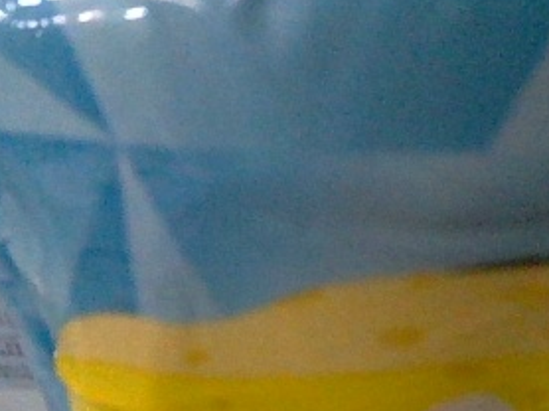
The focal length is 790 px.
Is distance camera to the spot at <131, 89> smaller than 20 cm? Yes
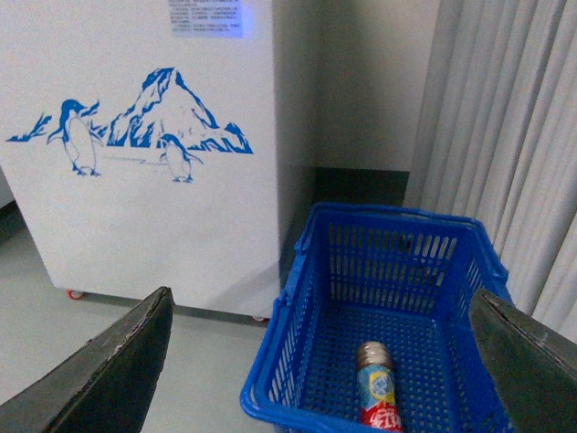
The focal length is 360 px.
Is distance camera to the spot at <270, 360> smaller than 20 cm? No
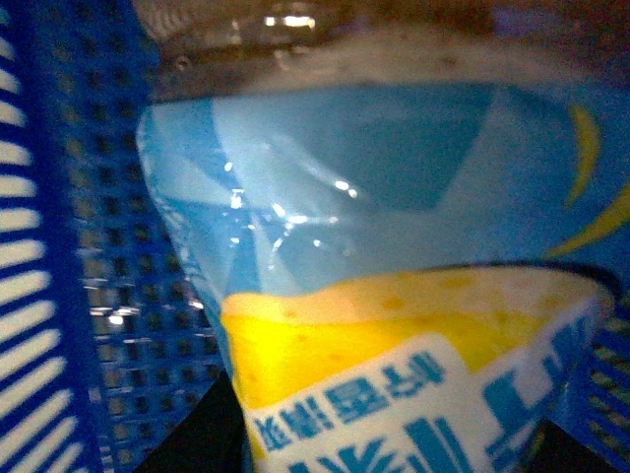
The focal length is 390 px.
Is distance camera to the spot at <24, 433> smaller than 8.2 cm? No
